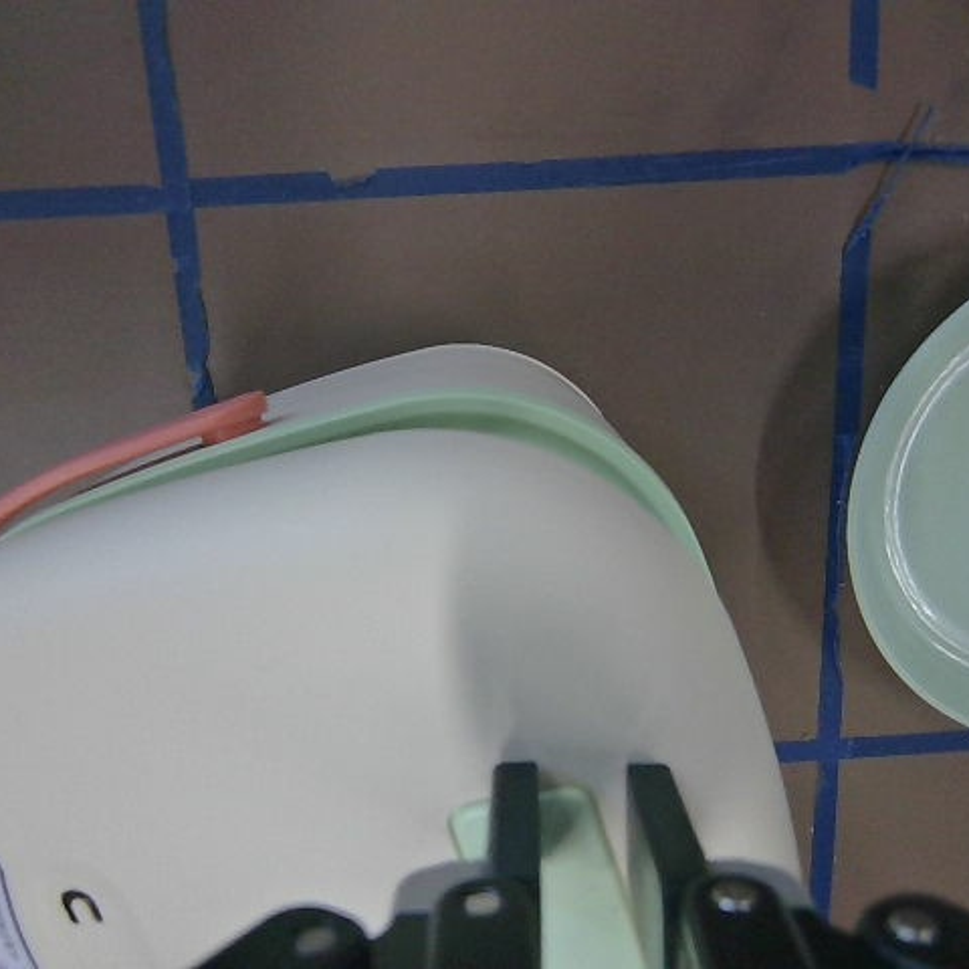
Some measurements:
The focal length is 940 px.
Prompt: does the button @ (570, 867) fall within 8 cm of gripper tips
Yes or no?
Response: Yes.

